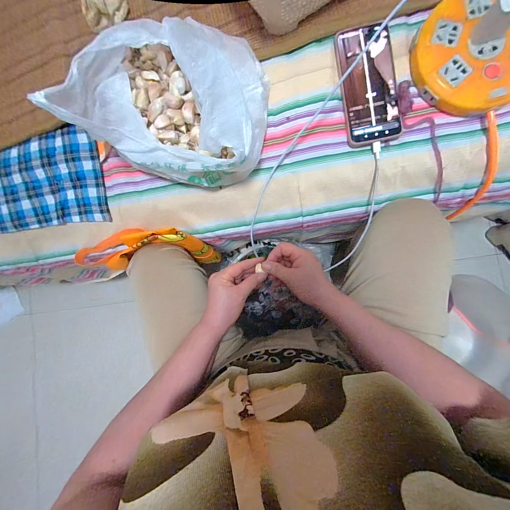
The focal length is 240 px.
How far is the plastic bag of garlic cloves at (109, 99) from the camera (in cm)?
32.0
